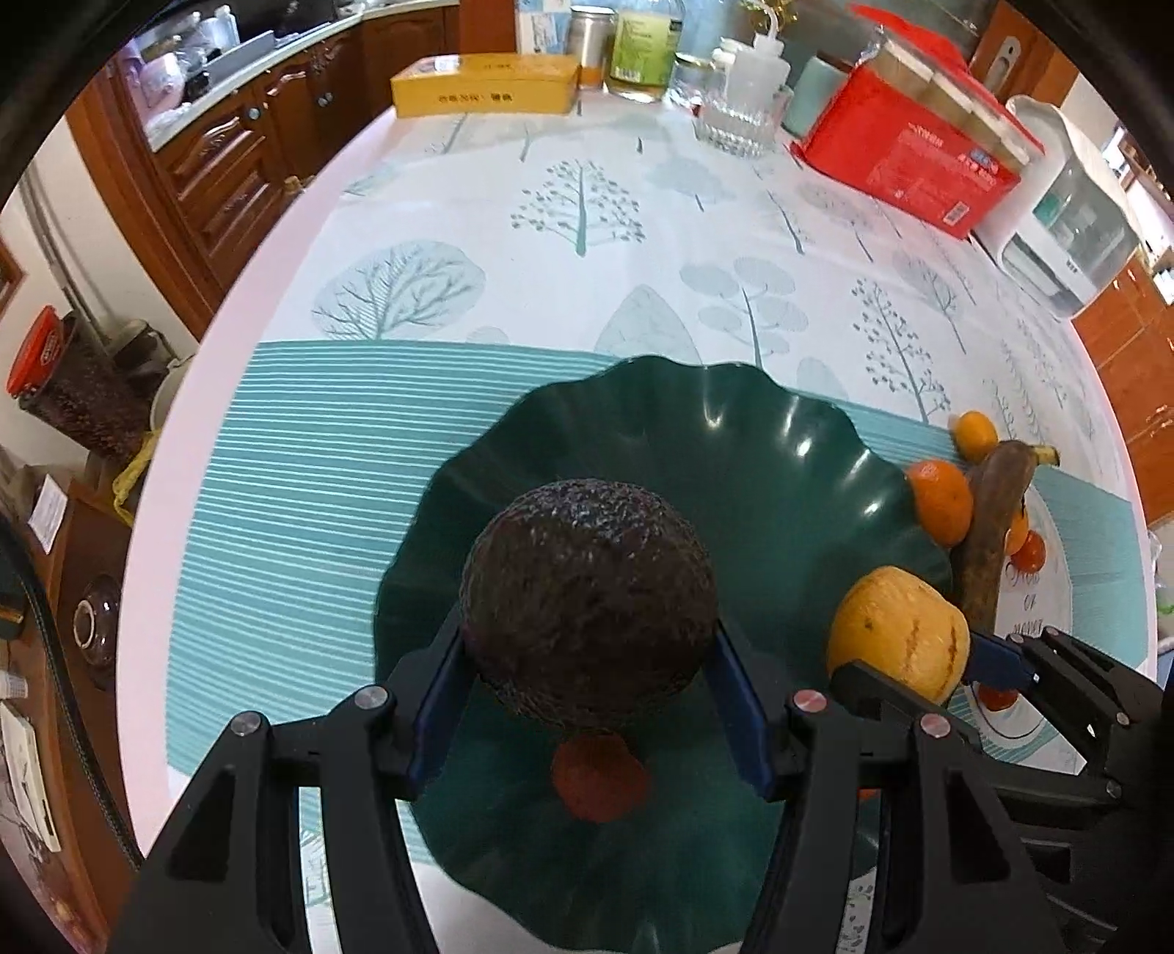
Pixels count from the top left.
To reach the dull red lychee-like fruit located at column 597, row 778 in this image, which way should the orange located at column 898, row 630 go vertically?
down
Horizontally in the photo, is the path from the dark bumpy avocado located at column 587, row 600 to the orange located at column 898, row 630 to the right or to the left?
right
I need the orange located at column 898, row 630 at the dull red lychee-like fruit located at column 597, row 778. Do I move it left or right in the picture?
left
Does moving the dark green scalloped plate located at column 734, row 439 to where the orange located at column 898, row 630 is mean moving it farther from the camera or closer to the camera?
closer
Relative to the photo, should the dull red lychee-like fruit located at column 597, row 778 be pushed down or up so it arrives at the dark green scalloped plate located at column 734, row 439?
up
